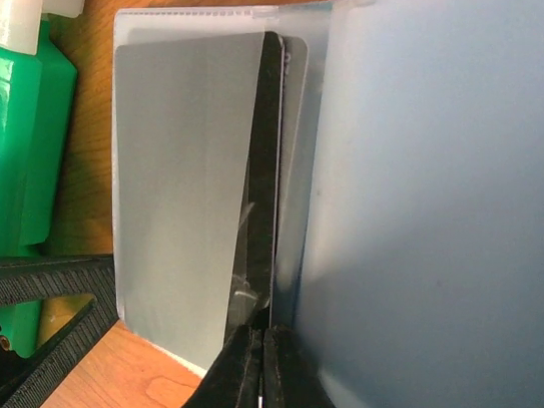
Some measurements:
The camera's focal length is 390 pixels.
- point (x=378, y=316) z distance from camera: 7.4 cm
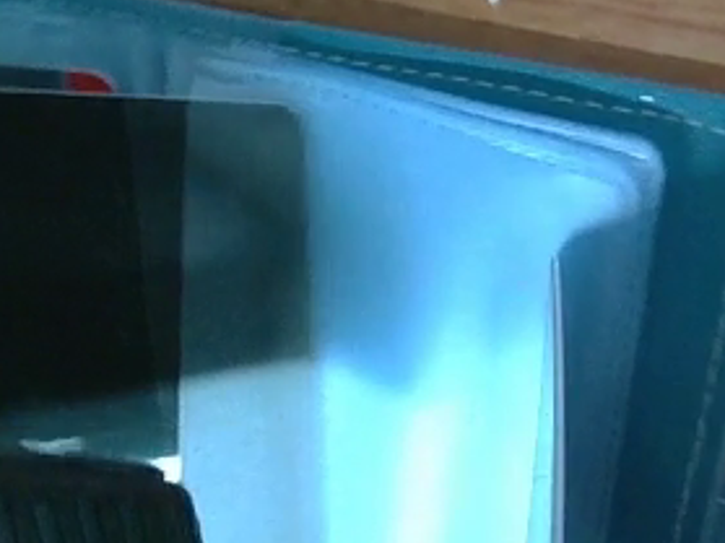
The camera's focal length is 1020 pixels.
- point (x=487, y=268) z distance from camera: 11.2 cm
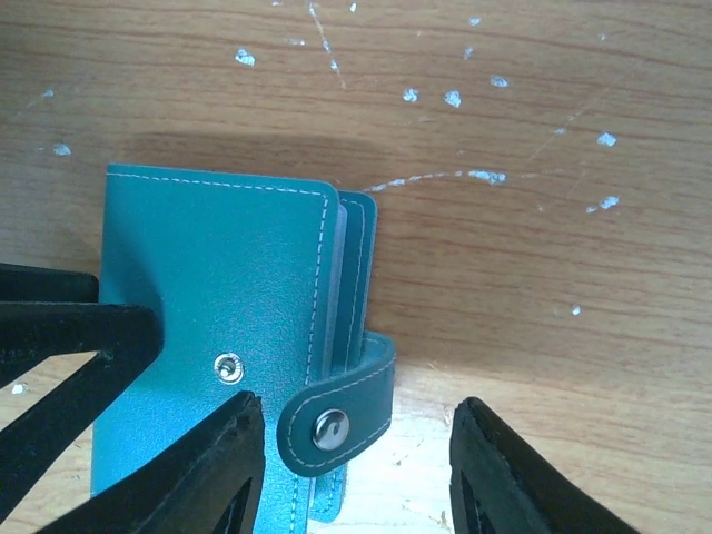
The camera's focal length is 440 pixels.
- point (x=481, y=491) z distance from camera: 7.3 cm
